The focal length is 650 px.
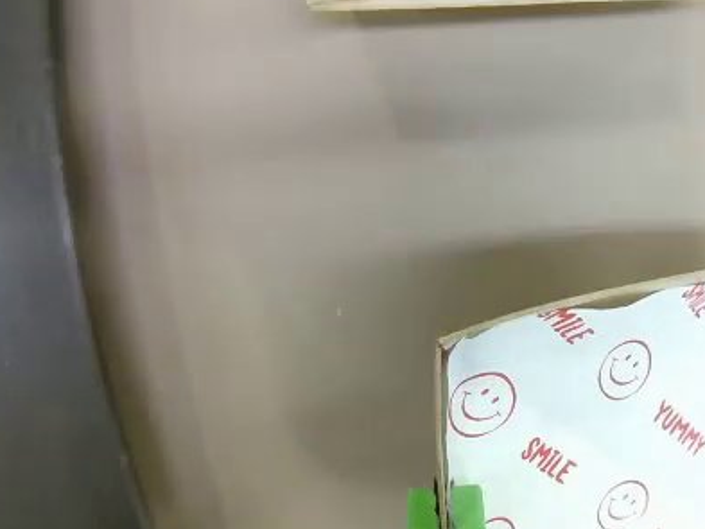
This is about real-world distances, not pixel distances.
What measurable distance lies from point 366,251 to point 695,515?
0.135 metres

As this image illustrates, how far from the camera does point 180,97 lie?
212 mm

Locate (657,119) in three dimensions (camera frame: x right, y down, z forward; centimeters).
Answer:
(10.1, -5.1, 19.8)

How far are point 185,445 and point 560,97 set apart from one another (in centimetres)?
18.4

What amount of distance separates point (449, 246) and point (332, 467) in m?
0.092

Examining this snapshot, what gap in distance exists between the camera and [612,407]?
0.155 metres

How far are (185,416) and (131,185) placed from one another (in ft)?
0.284

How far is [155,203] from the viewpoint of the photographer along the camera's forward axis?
22.0cm

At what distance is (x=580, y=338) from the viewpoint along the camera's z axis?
0.493ft

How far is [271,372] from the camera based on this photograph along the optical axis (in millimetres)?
227

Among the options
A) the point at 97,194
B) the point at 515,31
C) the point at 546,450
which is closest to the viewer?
the point at 546,450

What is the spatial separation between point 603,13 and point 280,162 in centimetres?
11.8

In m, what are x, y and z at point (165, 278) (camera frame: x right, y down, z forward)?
(-0.066, 0.004, 0.225)

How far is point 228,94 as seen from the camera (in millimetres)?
211

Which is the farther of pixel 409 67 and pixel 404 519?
pixel 404 519

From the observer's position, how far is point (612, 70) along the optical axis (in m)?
0.197

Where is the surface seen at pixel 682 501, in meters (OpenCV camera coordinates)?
(0.096, 0.069, 0.164)

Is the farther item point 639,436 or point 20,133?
point 20,133

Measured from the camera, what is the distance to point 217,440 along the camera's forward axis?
0.234m

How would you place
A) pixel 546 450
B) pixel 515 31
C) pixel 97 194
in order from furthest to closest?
pixel 97 194 → pixel 515 31 → pixel 546 450

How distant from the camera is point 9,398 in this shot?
23.6 centimetres

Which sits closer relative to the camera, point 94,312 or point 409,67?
point 409,67

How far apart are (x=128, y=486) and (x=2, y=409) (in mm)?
63
